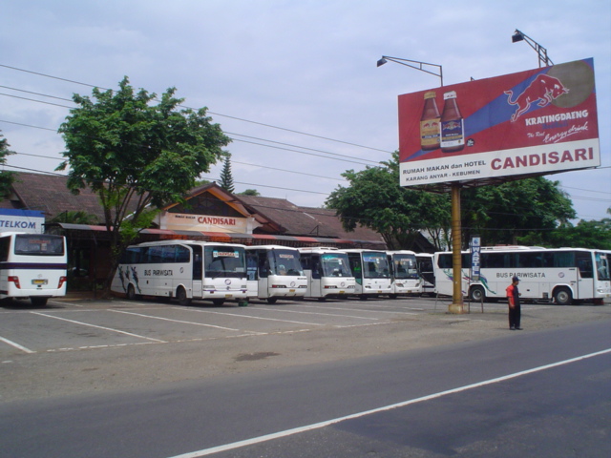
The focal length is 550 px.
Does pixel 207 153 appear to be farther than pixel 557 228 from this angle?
No

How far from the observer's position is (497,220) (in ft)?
135

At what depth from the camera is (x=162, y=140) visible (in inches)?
993

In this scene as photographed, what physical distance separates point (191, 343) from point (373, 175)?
2610 cm

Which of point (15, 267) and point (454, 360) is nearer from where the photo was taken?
point (454, 360)

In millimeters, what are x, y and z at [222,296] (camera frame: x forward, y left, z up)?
(23578, 3564, -2905)

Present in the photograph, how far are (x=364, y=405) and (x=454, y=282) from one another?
15.9 metres

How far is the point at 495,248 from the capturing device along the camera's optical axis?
30.3m

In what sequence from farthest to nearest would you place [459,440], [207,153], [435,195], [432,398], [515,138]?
[435,195] → [207,153] → [515,138] → [432,398] → [459,440]

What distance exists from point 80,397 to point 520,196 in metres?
36.4

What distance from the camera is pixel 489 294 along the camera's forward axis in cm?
3064

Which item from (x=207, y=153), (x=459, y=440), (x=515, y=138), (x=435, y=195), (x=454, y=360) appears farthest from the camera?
(x=435, y=195)

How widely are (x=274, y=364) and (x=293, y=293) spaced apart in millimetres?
16039

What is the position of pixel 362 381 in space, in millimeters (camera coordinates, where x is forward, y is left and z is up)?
(8852, -920, -2467)

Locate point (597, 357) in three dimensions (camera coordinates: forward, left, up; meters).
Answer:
(10.93, -5.84, -2.57)

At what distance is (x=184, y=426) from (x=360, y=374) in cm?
396

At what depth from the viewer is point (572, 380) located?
28.5 feet

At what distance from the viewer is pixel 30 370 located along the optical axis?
32.9 feet

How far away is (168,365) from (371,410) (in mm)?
5094

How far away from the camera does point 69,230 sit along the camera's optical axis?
2755cm

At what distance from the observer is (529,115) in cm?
1967

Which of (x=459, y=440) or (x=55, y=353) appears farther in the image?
(x=55, y=353)

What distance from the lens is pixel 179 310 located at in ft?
73.6
